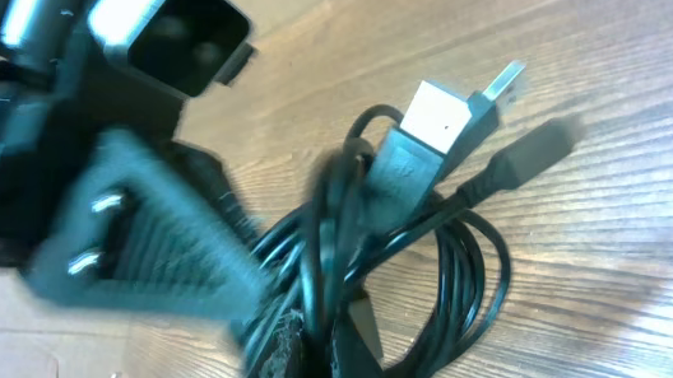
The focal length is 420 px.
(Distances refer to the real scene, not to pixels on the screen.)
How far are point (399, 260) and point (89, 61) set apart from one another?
31.9 cm

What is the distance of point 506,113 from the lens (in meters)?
0.356

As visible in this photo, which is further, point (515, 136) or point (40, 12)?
point (515, 136)

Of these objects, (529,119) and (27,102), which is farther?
(529,119)

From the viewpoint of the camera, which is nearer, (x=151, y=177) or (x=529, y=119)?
(x=151, y=177)

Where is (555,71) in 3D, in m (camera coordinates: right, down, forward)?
(0.177, -0.095, 0.334)

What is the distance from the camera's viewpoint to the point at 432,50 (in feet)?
1.438

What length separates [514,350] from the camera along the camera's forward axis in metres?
0.303

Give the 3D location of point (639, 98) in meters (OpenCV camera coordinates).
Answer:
(0.209, -0.063, 0.285)

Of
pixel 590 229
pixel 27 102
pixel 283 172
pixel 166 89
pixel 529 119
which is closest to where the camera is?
pixel 27 102

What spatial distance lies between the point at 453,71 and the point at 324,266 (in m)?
0.360

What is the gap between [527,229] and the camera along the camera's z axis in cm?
31.9

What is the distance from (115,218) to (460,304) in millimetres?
126

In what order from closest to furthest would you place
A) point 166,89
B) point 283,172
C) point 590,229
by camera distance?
point 166,89 < point 590,229 < point 283,172

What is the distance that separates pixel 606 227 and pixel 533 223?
48 mm

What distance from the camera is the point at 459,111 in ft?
0.371

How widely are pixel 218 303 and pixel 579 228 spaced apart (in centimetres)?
26.8

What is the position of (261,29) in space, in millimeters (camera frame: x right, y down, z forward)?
(-138, -294, 753)

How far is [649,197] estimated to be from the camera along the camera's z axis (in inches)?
10.52

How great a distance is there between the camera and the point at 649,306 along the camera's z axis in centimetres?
25.4

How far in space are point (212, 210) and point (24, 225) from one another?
2.65 inches

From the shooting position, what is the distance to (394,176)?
0.400 ft

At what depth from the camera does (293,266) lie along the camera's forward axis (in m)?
0.115
